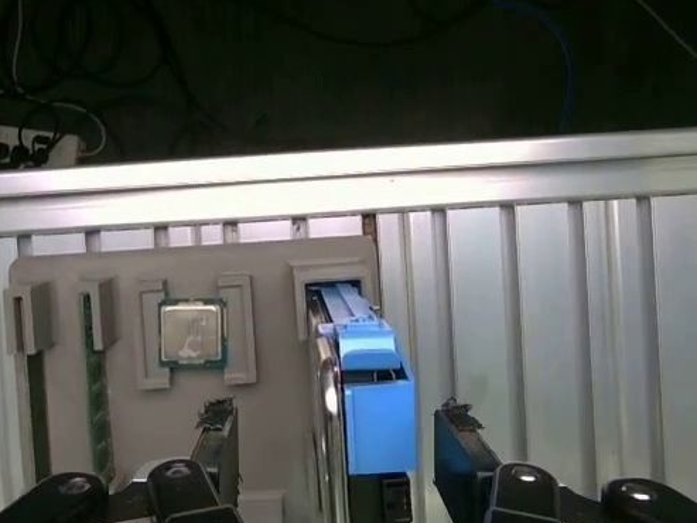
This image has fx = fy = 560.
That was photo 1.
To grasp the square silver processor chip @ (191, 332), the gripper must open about 35 millimetres.
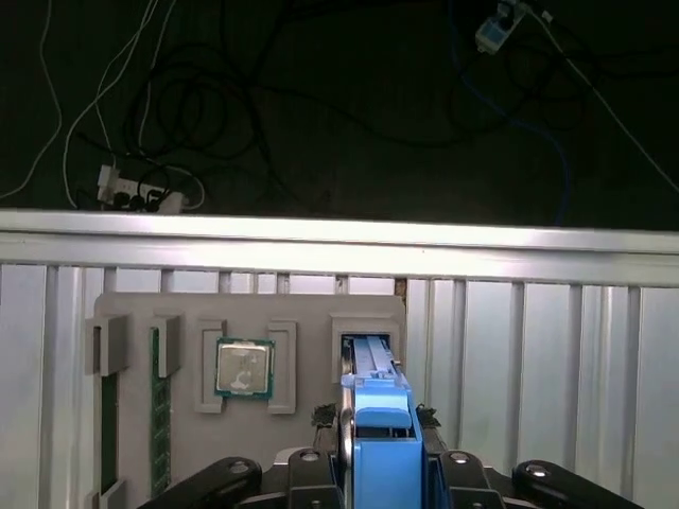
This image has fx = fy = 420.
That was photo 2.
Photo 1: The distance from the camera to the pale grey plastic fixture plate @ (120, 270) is 310 millimetres.
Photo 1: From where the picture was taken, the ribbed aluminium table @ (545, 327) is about 319 millimetres away.
